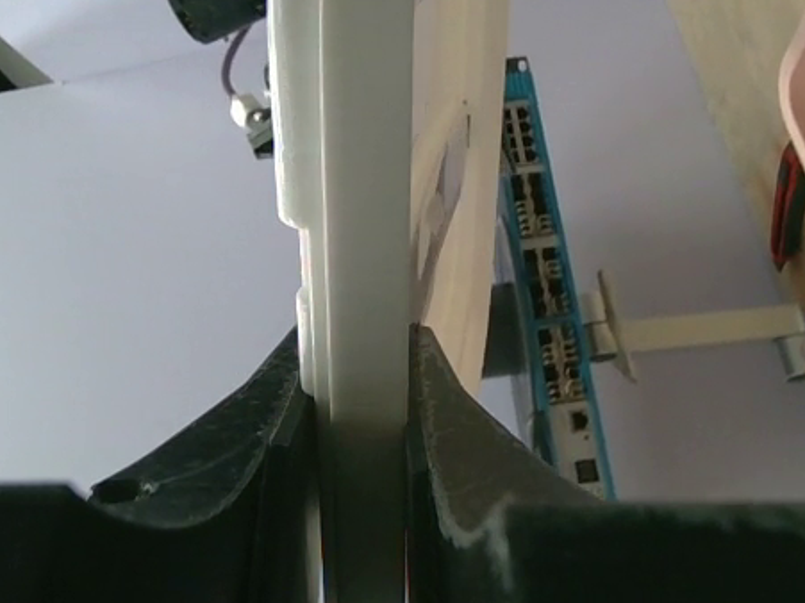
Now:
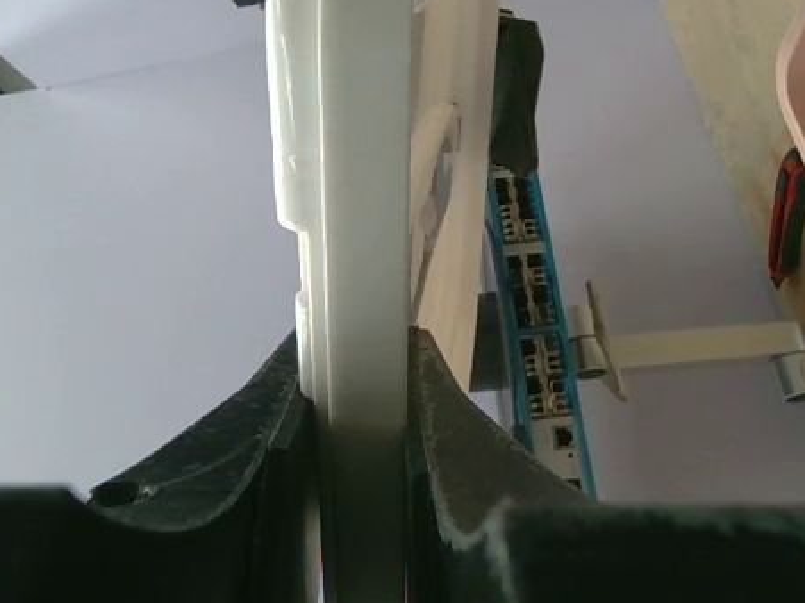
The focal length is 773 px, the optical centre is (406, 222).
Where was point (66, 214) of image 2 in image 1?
[88, 208]
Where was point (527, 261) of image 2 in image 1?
[542, 254]
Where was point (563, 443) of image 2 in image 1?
[579, 426]
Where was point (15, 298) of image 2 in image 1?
[42, 291]
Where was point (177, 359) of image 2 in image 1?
[202, 347]
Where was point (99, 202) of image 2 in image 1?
[119, 196]
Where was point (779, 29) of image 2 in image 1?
[781, 24]
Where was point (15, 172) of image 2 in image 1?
[36, 167]
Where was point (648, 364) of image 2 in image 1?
[657, 349]
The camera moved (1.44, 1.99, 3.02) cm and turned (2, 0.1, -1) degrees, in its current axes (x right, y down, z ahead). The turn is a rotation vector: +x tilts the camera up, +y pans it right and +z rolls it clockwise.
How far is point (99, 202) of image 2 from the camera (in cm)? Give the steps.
Match in image 1: (119, 196)
Lens distortion: small
Without the rotation = (119, 196) rotated by (-2, -0.1, 1) degrees = (118, 218)
Disparity in x = 118 - 99 = 19 px
Pixels from centre = 118 - 406 = -288 px
Depth = (focal length * move right - pixels from centre * move ahead) / disparity = (773 * 1.44 - (-288) * 3.02) / 19 = (1113.12 - (-869.76)) / 19 = 1982.88 / 19 = 104.4 cm
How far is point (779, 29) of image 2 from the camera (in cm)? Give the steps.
Match in image 1: (781, 24)
Lens distortion: small
Without the rotation = (781, 24) rotated by (-2, -0.1, 1) degrees = (779, 59)
Disparity in y = 59 - 29 = 30 px
Pixels from centre = 59 - 222 = -163 px
Depth = (focal length * move down - pixels from centre * move ahead) / disparity = (773 * 1.99 - (-163) * 3.02) / 30 = (1538.27 - (-492.26)) / 30 = 2030.53 / 30 = 67.7 cm
